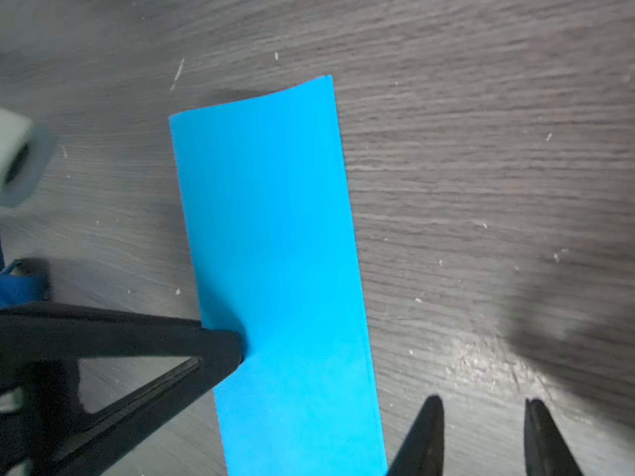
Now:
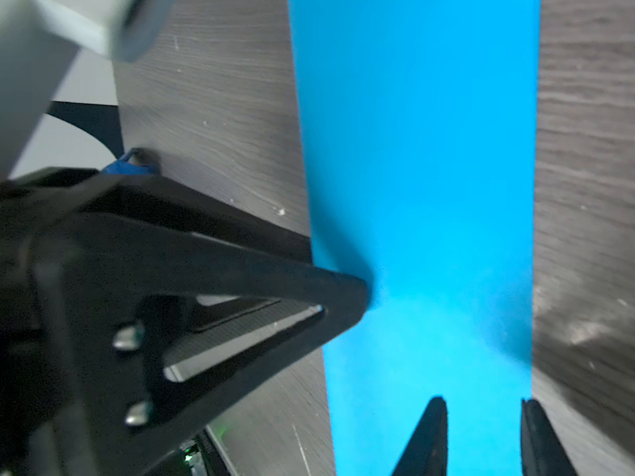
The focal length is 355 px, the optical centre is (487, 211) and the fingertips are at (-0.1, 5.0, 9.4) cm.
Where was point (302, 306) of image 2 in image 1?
[179, 361]
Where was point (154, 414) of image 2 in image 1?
[33, 474]
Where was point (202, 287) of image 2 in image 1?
[80, 351]
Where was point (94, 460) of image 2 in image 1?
out of view
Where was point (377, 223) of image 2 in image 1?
[246, 285]
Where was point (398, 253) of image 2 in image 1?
[263, 306]
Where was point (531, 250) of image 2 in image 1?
[359, 277]
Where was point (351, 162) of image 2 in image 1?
[227, 235]
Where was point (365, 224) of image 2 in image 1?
[237, 288]
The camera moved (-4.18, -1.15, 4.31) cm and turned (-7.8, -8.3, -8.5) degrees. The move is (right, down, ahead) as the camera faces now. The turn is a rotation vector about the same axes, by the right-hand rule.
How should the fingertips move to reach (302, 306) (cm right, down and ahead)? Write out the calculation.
In image 1: (179, 361)
Lens distortion: small, but non-square pixels can throw off triangulation
Depth ≈ 12.4 cm
Right of the camera ≈ -6.5 cm
Down from the camera ≈ 3.1 cm
Offset = (right, down, depth) - fingertips = (-6.5, 3.1, 12.4) - (-0.1, 5.0, 9.4) = (-6.4, -1.9, 3.0) cm
Would closing now pinch that exact spot? no
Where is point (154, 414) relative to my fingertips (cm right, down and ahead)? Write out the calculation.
In image 1: (33, 474)
Lens distortion: small
Corrected for the turn = (33, 474) rotated by (7.8, 8.3, 8.5) degrees = (149, 324)
Disparity in y = 324 - 414 = -90 px
Pixels from centre = 324 - 211 = 113 px
Depth = (focal length × move down - pixels from centre × move ahead) / disparity = (355 × (-1.15) - 113 × 4.31) / (-90) = (-408.25 - 487.03) / (-90) = -895.28 / (-90) = 9.9 cm
Right of the camera ≈ -9.3 cm
Down from the camera ≈ 5.3 cm
Offset = (right, down, depth) - fingertips = (-9.3, 5.3, 9.9) - (-0.1, 5.0, 9.4) = (-9.2, 0.3, 0.5) cm
Would closing now pinch that exact spot? no
